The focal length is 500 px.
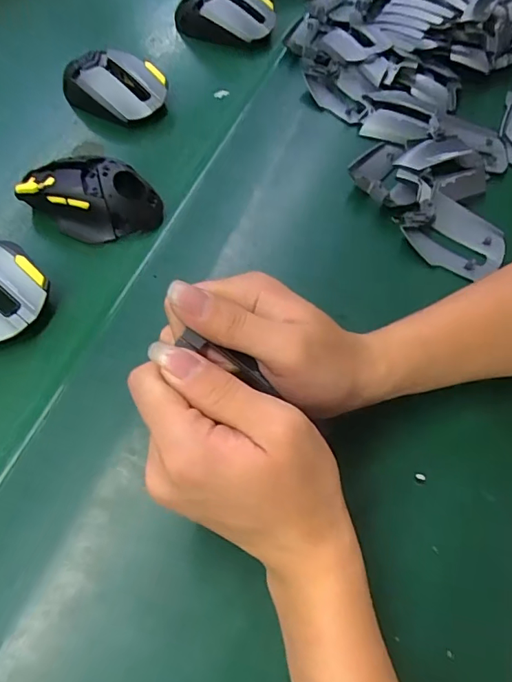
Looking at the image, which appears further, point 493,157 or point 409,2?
point 409,2

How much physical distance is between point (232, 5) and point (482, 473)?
0.511m

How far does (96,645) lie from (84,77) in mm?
455

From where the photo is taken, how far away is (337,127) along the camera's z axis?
1.538ft

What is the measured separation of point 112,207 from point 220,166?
0.111 m

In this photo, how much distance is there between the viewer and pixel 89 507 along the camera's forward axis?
28.6cm

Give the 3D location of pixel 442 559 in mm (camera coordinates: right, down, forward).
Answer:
(106, 124, 282)

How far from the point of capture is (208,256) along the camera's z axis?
0.378m

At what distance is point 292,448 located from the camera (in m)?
0.201

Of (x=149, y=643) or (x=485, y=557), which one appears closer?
(x=149, y=643)

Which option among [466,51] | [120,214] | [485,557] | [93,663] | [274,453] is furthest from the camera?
[466,51]

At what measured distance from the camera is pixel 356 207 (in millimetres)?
413

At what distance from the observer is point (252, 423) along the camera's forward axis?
0.204m

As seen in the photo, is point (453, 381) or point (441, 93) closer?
point (453, 381)

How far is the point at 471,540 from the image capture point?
288mm

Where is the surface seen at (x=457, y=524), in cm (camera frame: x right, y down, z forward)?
(11.9, 10.8, 29.3)

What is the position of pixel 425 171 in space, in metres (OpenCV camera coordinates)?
(0.141, -0.141, 0.413)

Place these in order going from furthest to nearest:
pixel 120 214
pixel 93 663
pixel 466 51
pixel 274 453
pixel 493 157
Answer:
pixel 466 51 → pixel 493 157 → pixel 120 214 → pixel 93 663 → pixel 274 453

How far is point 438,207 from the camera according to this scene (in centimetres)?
40.4

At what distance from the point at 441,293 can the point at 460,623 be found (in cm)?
22.5

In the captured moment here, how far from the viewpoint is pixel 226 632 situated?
25.7 cm

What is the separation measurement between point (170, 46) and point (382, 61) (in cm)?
24.6
